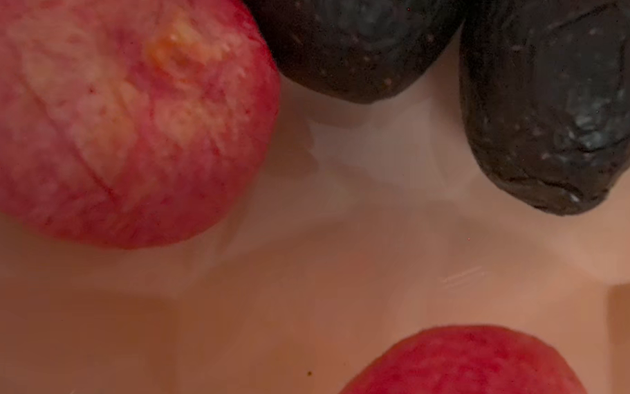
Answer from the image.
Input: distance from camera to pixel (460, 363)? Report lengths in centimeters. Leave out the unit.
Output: 6.9
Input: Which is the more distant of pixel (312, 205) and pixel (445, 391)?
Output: pixel (312, 205)
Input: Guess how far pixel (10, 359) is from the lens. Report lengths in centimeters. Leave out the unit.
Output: 11.5
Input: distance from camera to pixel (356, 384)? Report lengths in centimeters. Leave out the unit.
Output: 7.6
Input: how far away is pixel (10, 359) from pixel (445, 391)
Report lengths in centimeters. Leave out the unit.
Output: 9.2
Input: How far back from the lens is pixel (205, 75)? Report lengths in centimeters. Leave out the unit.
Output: 9.6
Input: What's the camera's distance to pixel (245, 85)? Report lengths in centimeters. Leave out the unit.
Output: 10.0
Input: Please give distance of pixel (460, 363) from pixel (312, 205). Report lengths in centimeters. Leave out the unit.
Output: 8.6
